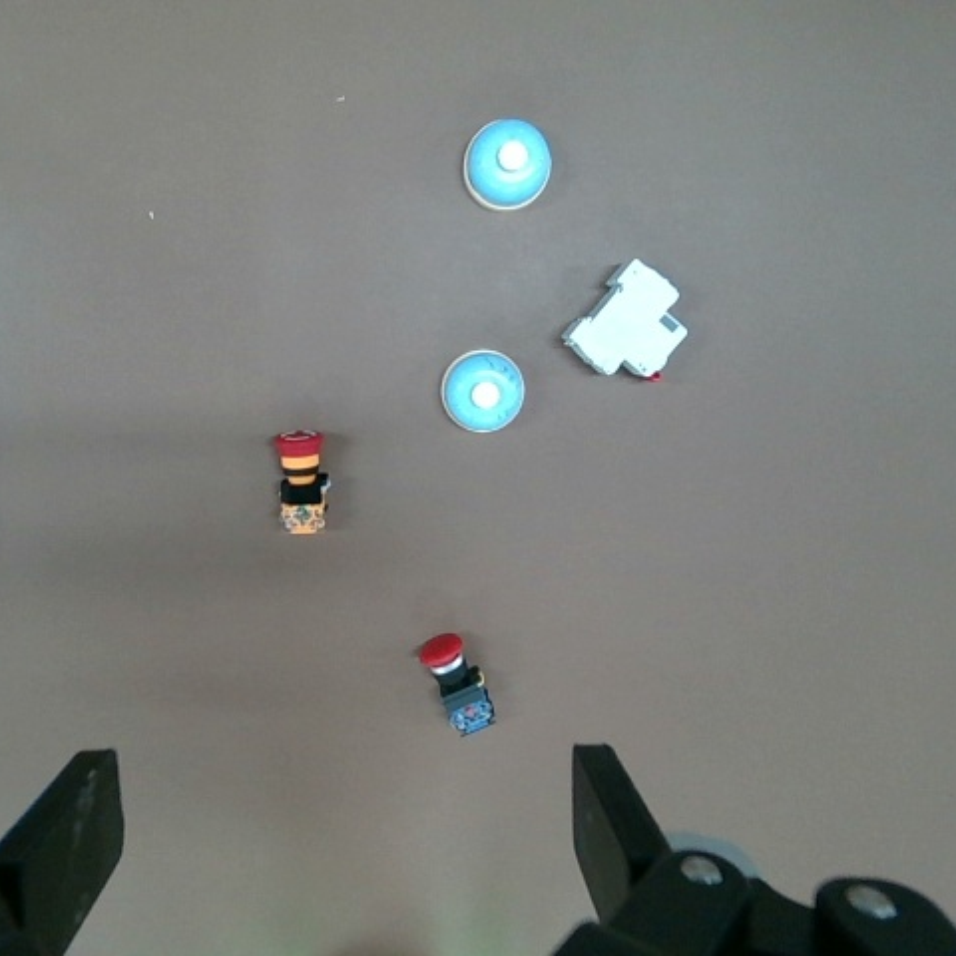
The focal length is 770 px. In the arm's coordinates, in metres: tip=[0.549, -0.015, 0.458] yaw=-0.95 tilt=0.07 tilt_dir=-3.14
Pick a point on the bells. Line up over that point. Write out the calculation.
Bells: pixel (484, 391)
Where the gripper would land: (402, 454)
Offset right in the image ≈ 0.062 m
Offset up in the image ≈ 0.051 m
Image right, in the arm's axes = (cos(yaw), sin(yaw)) = (cos(-0.95), sin(-0.95)) = (0.582, -0.813)
Image up, in the arm's axes = (-sin(yaw), cos(yaw)) = (0.813, 0.582)
Move = offset right × image right + offset up × image up = 0.062 × (0.582, -0.813) + 0.051 × (0.813, 0.582) = (0.078, -0.021) m
Goal = tip + move = (0.549, -0.015) + (0.078, -0.021) = (0.627, -0.036) m
Distance to move = √(0.078² + (-0.021)²) = 0.081 m
Lined up before moving (within 0.02 m)? 0.081 ≥ 0.02, so no
